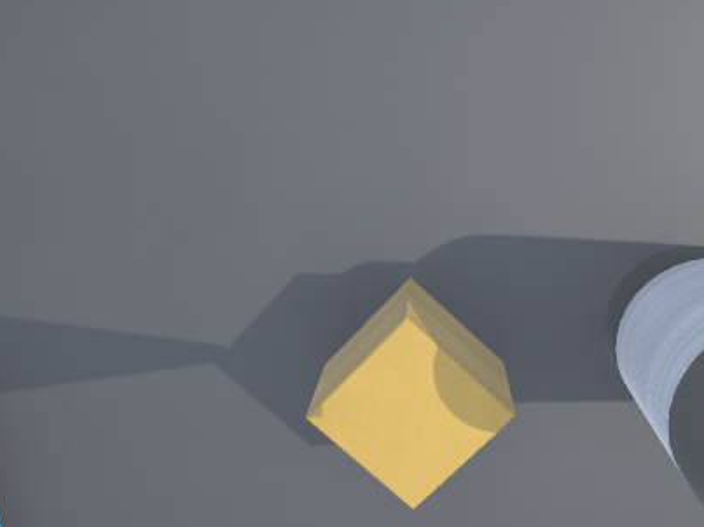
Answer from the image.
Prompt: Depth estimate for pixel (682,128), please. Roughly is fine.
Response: 19 cm

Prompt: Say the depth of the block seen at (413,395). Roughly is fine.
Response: 18 cm

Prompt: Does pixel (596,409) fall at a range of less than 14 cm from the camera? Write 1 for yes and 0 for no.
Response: 0

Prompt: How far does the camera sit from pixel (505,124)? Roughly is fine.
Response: 20 cm

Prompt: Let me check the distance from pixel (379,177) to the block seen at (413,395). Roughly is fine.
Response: 6 cm

